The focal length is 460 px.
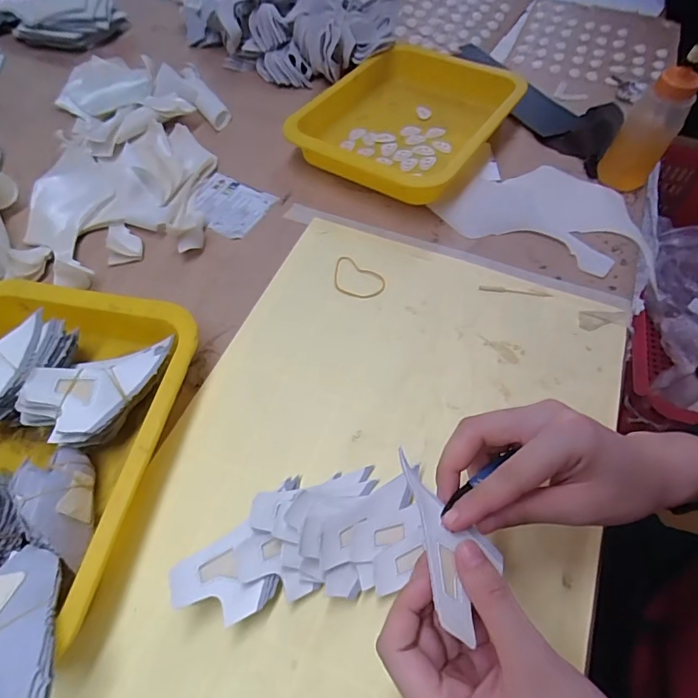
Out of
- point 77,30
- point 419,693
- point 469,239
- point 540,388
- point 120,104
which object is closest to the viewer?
point 419,693

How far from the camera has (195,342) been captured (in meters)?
0.352

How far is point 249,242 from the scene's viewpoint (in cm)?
45.9

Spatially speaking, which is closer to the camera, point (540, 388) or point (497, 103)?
point (540, 388)

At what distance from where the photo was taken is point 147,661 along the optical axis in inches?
11.06

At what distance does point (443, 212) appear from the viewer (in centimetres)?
47.5

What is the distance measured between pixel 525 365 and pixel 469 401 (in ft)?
0.210

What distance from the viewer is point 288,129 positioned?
0.483m

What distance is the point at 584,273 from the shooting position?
439 mm

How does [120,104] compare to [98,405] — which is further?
[120,104]

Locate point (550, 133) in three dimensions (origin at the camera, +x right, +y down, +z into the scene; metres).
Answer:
(0.240, -0.257, 0.548)

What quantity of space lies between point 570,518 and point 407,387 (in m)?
0.160

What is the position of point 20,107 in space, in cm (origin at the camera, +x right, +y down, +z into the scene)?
(-41.8, -30.8, 58.5)

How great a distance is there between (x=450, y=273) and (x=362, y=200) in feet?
0.436

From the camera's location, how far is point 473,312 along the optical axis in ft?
1.357

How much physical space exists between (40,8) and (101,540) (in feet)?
2.367

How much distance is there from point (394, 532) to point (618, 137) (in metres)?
0.457

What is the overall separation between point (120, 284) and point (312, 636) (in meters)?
0.335

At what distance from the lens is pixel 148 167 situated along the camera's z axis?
45.7 centimetres

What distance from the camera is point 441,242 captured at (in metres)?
0.458

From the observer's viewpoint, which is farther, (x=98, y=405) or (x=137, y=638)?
(x=98, y=405)

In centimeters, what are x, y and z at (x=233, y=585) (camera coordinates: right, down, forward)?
(-7.0, 14.4, 28.0)

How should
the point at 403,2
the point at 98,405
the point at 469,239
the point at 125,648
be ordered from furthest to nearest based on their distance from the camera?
the point at 403,2
the point at 469,239
the point at 98,405
the point at 125,648
